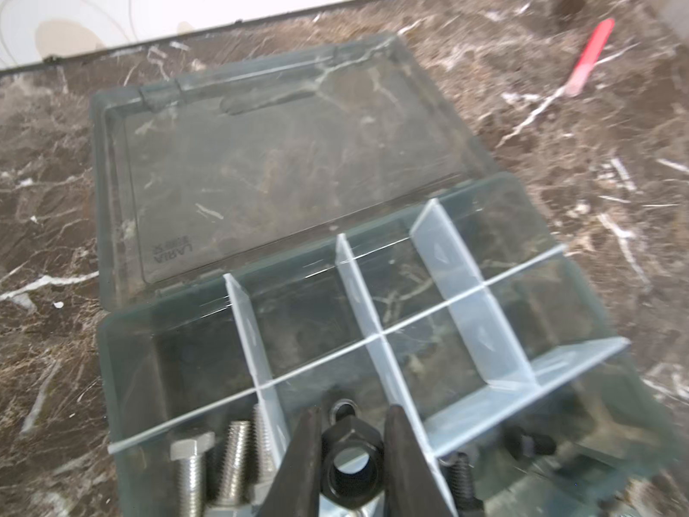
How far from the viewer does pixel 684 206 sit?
0.287 m

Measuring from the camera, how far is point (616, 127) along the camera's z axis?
31.4cm

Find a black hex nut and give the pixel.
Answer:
[351, 465]

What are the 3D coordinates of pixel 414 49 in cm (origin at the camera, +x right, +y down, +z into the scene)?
(8.1, -22.3, 32.8)

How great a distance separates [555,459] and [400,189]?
0.225m

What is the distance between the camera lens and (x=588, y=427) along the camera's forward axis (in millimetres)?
212

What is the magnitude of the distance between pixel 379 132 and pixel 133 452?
288mm

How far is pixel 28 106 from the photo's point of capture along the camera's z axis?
0.265 meters

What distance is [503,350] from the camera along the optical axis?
0.181 metres

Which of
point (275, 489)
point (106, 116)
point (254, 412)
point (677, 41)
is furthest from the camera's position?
point (677, 41)

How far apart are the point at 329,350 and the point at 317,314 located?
1.03 inches

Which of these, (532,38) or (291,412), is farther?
(532,38)

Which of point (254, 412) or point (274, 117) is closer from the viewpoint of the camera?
point (254, 412)

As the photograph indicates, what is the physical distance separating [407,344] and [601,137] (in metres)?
0.310

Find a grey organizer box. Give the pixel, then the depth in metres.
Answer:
(129,341), 0.186 metres

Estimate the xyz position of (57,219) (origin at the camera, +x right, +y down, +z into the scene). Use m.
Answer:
(-0.226, -0.029, 0.235)

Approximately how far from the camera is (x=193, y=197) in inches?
9.79

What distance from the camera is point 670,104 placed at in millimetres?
333

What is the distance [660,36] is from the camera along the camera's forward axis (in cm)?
37.2
